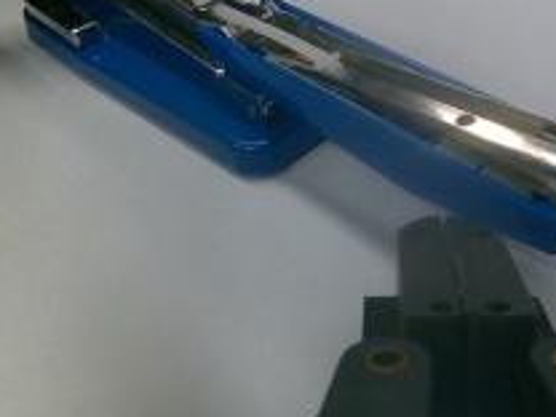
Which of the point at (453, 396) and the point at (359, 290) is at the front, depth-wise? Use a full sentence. From the camera's viewpoint, the closer of the point at (453, 396) and the point at (359, 290) is the point at (453, 396).
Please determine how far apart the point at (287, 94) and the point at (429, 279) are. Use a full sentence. In the real scene, the point at (287, 94) and the point at (429, 279) are separated by 8.4 cm, point to point.
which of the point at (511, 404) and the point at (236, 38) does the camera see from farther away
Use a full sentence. Between the point at (511, 404) and the point at (236, 38), the greater distance from the camera belongs to the point at (236, 38).
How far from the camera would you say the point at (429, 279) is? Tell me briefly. The camera depth at the point at (429, 279) is 8.2 cm.
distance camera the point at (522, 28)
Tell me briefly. The point at (522, 28) is at a depth of 20.2 cm.
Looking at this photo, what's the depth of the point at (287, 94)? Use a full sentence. In camera coordinates, the point at (287, 94) has a depth of 15.4 cm.
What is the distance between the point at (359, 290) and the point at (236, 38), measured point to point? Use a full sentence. Measured in 3D, the distance from the point at (359, 290) to the point at (236, 38) is 7.5 cm.
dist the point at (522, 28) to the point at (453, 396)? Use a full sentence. The distance from the point at (522, 28) to the point at (453, 396) is 17.2 cm.
